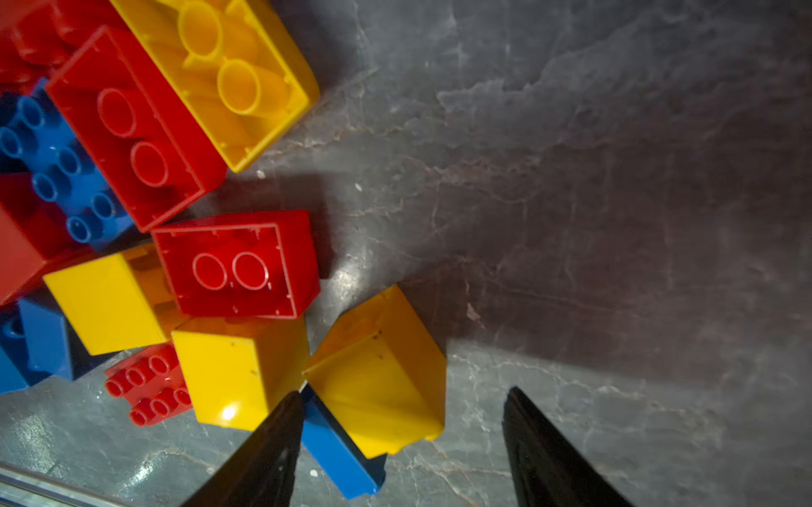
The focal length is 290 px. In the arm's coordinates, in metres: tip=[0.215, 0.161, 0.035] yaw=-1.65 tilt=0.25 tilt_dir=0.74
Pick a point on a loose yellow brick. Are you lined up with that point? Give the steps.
Loose yellow brick: at (377, 372)
Where the gripper would land: (402, 410)
Gap right in the image ~ -0.008 m
Gap up in the image ~ 0.014 m
Image right, in the arm's axes = (cos(yaw), sin(yaw)) = (cos(-1.65), sin(-1.65)) = (-0.079, -0.997)
Image up, in the arm's axes = (-sin(yaw), cos(yaw)) = (0.997, -0.079)
Move = gap right * image right + gap up * image up = -0.008 * (-0.079, -0.997) + 0.014 * (0.997, -0.079) = (0.015, 0.007) m
Goal = tip + move = (0.215, 0.161) + (0.015, 0.007) = (0.230, 0.168) m
Distance to move = sqrt(0.015**2 + 0.007**2) = 0.017 m
Lined up (within 0.02 m)? 0.017 < 0.02, so yes
